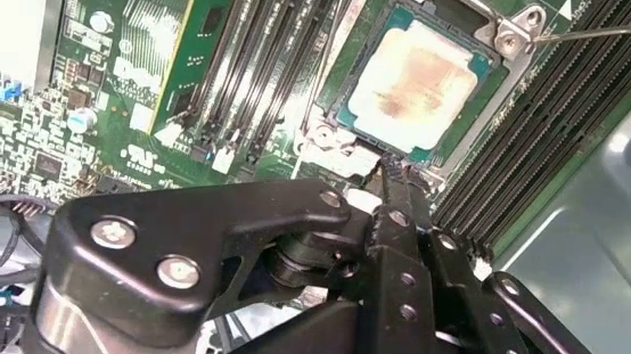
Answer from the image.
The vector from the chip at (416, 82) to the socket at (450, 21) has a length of 2.7 centimetres.
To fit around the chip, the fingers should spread 4.3 centimetres.
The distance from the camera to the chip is 18.3 centimetres.
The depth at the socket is 17.6 centimetres.
